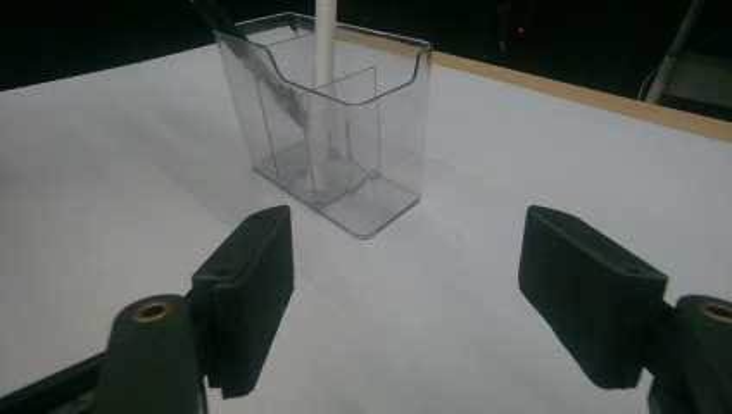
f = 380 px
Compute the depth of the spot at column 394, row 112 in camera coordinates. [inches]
Its depth is about 7.5in.

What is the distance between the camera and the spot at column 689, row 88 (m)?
That's 1.361m.

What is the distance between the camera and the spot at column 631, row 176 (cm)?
The depth is 27.0cm.

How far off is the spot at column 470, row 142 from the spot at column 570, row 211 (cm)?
Roughly 10.3cm.

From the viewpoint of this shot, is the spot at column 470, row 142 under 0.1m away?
No

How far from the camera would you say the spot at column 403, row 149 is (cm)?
Looks like 21.2cm.

